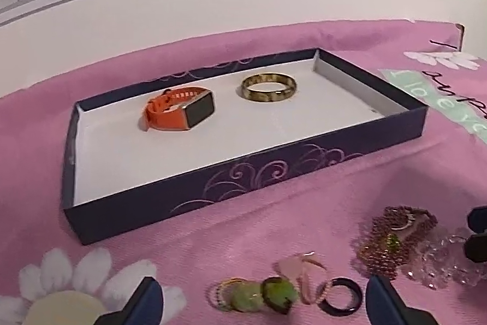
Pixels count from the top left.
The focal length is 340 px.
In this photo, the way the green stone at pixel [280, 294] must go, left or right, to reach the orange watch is left.
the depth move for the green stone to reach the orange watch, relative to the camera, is farther
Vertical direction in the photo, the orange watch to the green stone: down.
